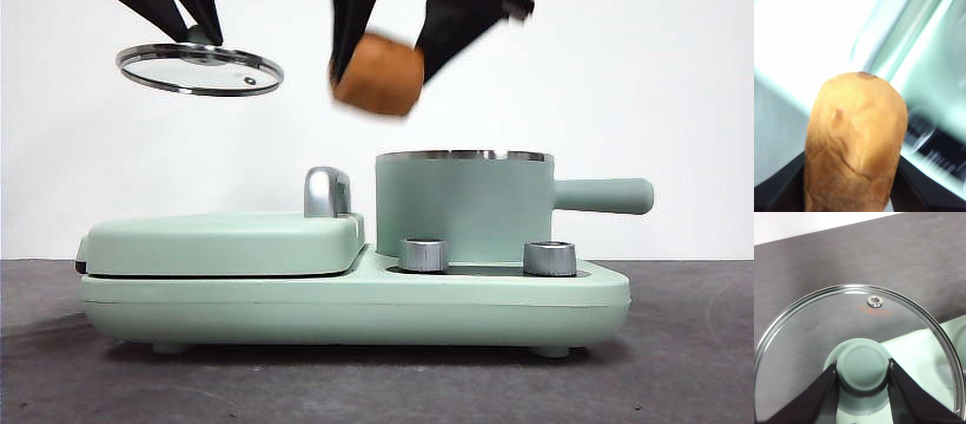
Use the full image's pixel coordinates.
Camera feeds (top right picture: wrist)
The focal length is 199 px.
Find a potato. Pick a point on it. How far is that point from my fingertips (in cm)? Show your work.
Where the fingertips would meet: at (848, 153), depth: about 12.3 cm
Potato: at (854, 143), depth: about 7.5 cm
Forward = object depth - fingertip depth = 7.5 - 12.3 = -4.8 cm
Right of the fingertips: about 0.2 cm
Down from the fingertips: about -1.5 cm
Straight-line distance = sqrt(forward^2 + right^2 + down^2) = sqrt((-4.8)^2 + 0.2^2 + (-1.5)^2) = 5.0 cm
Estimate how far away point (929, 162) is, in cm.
21.8
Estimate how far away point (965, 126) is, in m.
0.209
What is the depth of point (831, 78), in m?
0.088
